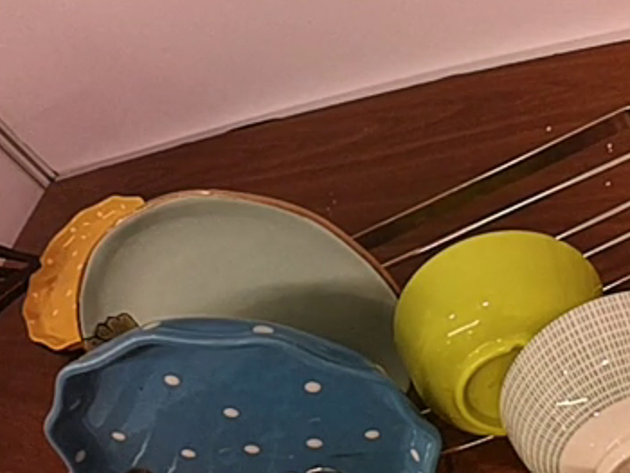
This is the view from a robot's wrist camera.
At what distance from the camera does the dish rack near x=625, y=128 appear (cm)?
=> Its depth is about 41.3 centimetres.
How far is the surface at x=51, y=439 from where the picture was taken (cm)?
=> Around 28.4 centimetres.
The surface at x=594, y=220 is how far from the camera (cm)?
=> About 38.2 centimetres.
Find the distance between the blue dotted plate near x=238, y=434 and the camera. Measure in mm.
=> The blue dotted plate near x=238, y=434 sits about 291 millimetres away.
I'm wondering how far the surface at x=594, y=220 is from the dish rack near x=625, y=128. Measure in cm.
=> Approximately 9.0 centimetres.
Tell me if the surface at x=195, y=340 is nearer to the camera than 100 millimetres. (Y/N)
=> N
